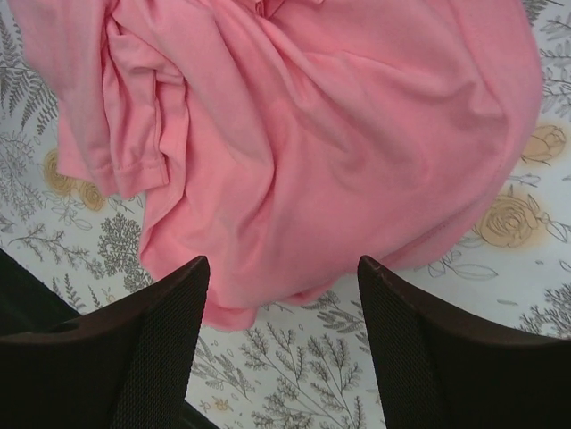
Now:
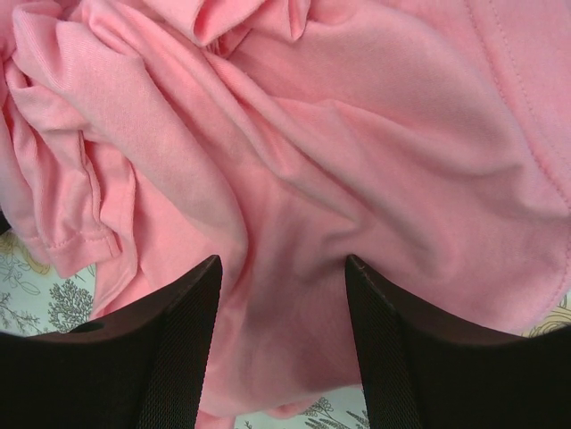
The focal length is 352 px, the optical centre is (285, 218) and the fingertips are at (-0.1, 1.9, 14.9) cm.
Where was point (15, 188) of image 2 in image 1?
[97, 119]
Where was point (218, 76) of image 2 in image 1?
[263, 32]
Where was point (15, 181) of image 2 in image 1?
[98, 113]
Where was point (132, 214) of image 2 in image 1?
[185, 144]
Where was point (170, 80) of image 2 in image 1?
[229, 33]
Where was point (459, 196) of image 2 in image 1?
[432, 115]
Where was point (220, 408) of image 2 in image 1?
[249, 299]
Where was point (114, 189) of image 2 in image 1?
[173, 124]
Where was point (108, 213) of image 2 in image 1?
[166, 143]
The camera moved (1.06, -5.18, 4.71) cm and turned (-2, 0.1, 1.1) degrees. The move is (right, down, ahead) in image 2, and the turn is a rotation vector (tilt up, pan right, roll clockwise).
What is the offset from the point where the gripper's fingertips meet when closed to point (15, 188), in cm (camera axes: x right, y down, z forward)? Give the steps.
In image 1: (97, 119)
Lens distortion: small
Corrected for the turn = (97, 119) rotated by (2, -0.1, -1.1) degrees = (92, 109)
Parallax in y = 109 - 188 = -79 px
Pixels from centre = 109 - 218 = -109 px
Depth = (focal length * move down - pixels from centre * move ahead) / parallax = (352 * (-5.18) - (-109) * 4.71) / (-79) = (-1823.36 - (-513.39)) / (-79) = -1309.97 / (-79) = 16.6 cm
Right of the camera ≈ -13.0 cm
Down from the camera ≈ -1.5 cm
From the fingertips = (right, down, depth) - fingertips = (-13.0, -1.5, 16.6) - (-0.1, 1.9, 14.9) = (-12.9, -3.4, 1.7) cm
Between the fingers? no
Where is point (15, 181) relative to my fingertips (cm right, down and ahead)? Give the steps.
In image 1: (98, 113)
Lens distortion: small
Corrected for the turn = (98, 113) rotated by (2, -0.1, -1.1) degrees = (93, 103)
Parallax in x = 93 - 15 = 78 px
Pixels from centre = 93 - 285 = -192 px
Depth = (focal length * move right - pixels from centre * move ahead) / parallax = (352 * 1.06 - (-192) * 4.71) / 78 = (373.12 - (-904.32)) / 78 = 1277.44 / 78 = 16.4 cm
Right of the camera ≈ -12.8 cm
Down from the camera ≈ -1.7 cm
From the fingertips = (right, down, depth) - fingertips = (-12.8, -1.7, 16.4) - (-0.1, 1.9, 14.9) = (-12.7, -3.6, 1.5) cm
Between the fingers? no
